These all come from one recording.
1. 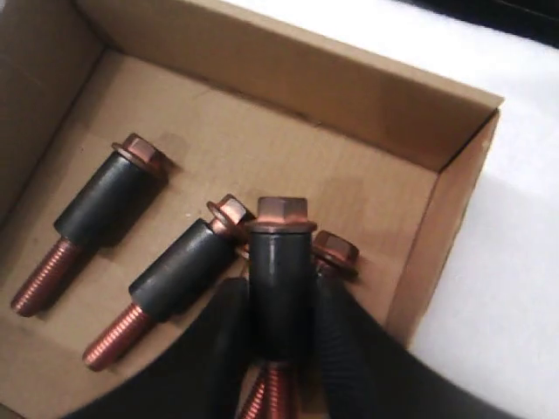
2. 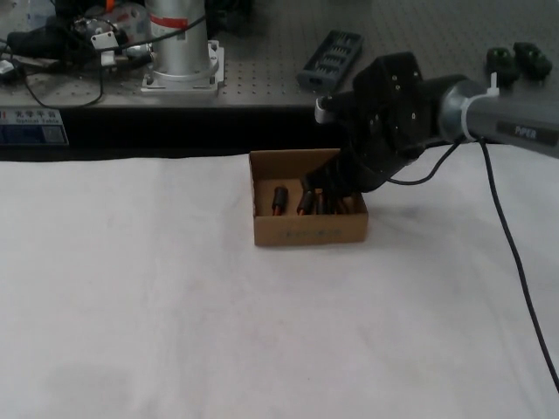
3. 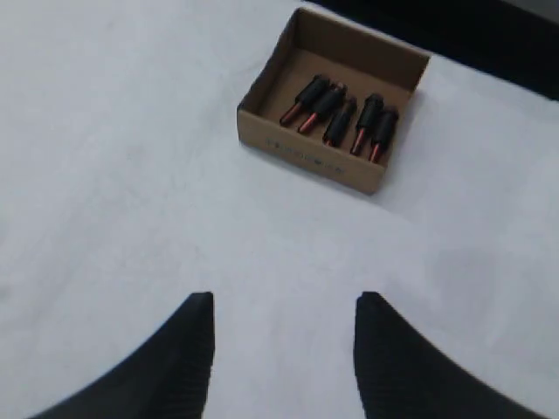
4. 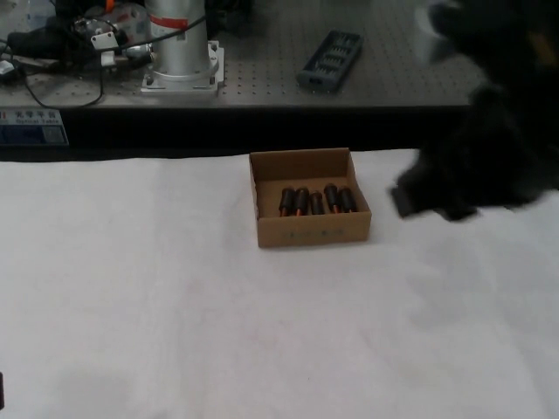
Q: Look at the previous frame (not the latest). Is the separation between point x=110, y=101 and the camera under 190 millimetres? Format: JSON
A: {"answer": false}
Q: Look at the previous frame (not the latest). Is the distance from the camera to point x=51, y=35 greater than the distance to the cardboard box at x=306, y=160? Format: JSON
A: {"answer": true}
